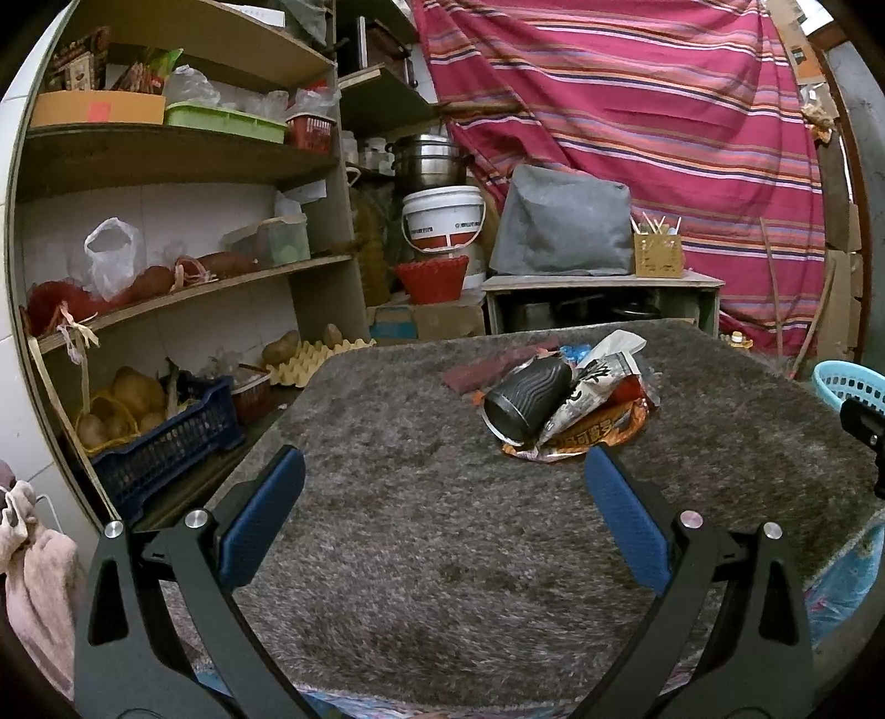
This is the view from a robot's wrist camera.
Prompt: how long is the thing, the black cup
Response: Estimated 9.5 cm.

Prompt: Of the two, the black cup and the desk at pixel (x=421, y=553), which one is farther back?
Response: The black cup is more distant.

